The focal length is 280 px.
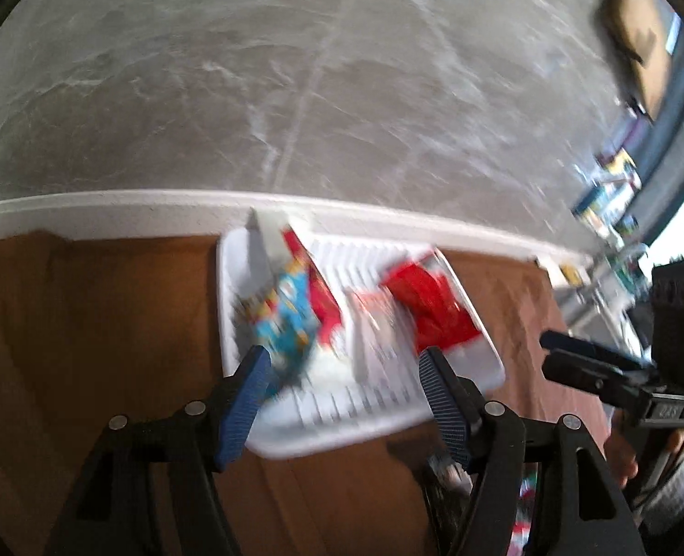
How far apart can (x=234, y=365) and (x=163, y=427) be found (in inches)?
4.42

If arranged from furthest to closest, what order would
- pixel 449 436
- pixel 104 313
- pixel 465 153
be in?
1. pixel 465 153
2. pixel 104 313
3. pixel 449 436

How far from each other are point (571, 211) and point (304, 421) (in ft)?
2.165

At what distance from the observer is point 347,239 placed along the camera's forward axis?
12.10 inches

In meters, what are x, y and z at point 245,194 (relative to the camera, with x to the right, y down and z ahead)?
(-0.089, -0.077, 0.243)

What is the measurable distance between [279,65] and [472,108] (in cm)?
19.1

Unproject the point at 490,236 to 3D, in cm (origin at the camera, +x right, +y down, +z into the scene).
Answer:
(24.2, -6.9, 42.0)

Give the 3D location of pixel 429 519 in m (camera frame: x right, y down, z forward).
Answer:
(0.072, 0.201, 0.166)

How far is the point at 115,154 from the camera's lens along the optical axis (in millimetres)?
160

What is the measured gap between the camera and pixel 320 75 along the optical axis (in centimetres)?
17.6

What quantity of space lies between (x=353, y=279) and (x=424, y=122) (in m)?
0.181

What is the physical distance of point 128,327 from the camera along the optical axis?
0.176 meters

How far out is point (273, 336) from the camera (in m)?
0.166

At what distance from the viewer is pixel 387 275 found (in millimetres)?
324

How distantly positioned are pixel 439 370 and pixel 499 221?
0.408m

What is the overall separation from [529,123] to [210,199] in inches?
14.55

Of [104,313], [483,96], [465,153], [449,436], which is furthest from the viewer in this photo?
[465,153]

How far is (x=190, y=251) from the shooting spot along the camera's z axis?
0.794ft

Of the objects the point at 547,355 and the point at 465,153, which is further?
the point at 465,153

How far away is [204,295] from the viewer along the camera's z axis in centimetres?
22.6

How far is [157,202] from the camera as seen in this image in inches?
7.98

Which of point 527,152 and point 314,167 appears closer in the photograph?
point 314,167
